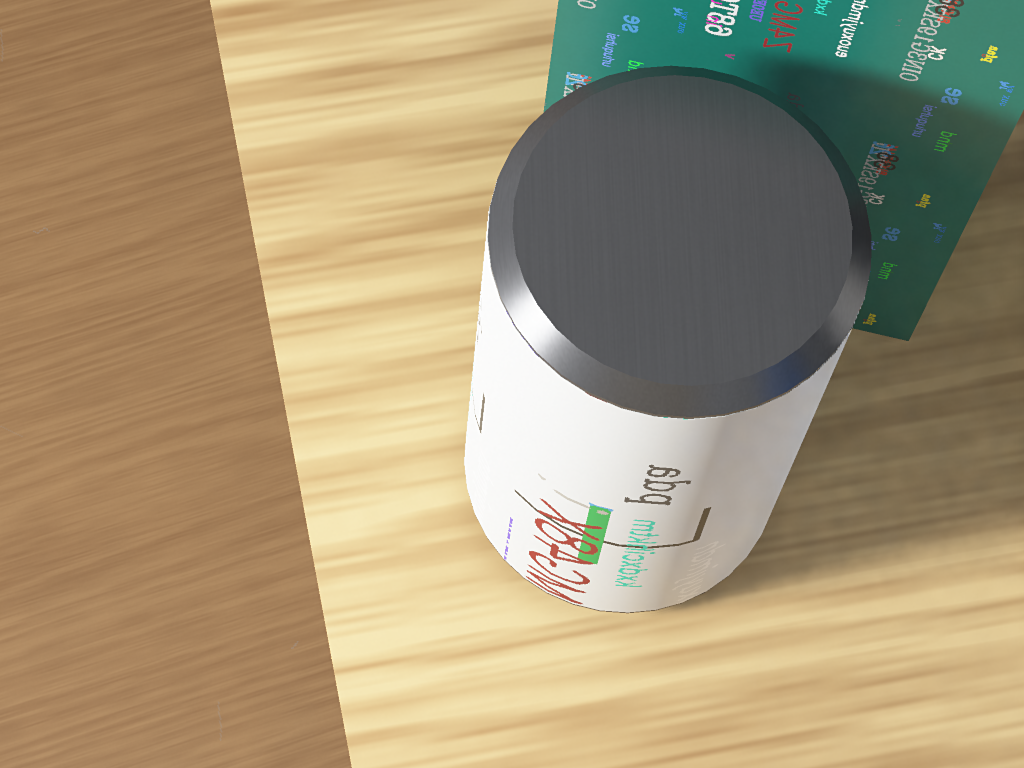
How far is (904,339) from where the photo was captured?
577 mm

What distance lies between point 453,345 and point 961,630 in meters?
0.123

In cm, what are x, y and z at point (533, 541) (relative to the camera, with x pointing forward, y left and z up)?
(52.6, -0.4, -3.1)

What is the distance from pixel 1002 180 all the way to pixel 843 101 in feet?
0.382

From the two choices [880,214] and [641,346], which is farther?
[880,214]

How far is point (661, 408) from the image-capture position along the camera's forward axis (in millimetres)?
442

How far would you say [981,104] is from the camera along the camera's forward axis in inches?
18.83

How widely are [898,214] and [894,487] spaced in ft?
0.228

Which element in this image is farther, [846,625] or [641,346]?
[846,625]

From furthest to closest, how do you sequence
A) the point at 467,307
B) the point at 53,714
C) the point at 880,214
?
the point at 53,714, the point at 467,307, the point at 880,214

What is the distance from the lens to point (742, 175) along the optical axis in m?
0.455

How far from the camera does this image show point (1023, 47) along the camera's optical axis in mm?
458

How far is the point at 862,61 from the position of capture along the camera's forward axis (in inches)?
18.66

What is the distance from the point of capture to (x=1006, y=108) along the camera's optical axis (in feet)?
1.567

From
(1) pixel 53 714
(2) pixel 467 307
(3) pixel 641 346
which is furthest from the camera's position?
(1) pixel 53 714

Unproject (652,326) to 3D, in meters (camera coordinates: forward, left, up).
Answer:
(0.444, -0.023, 0.010)

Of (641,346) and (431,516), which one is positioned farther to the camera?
(431,516)

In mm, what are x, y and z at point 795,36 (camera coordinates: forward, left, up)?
(471, -50, 62)

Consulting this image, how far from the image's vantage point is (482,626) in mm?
550

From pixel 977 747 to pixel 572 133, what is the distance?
0.171 metres

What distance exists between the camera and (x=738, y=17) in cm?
47.0

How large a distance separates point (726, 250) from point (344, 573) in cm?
14.0

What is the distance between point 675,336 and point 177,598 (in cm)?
83.5
